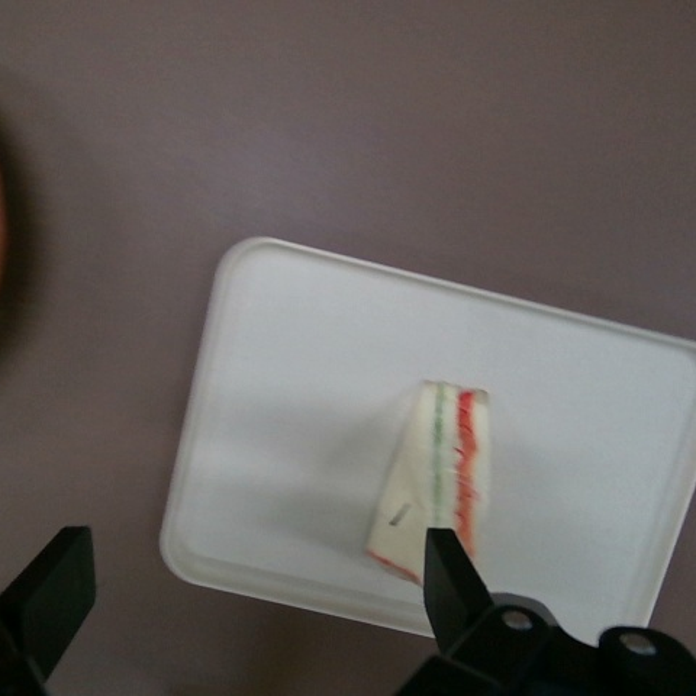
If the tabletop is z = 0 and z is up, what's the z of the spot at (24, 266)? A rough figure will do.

0 millimetres.

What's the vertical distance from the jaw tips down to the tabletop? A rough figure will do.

252 millimetres.

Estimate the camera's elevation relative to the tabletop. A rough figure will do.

408 millimetres.

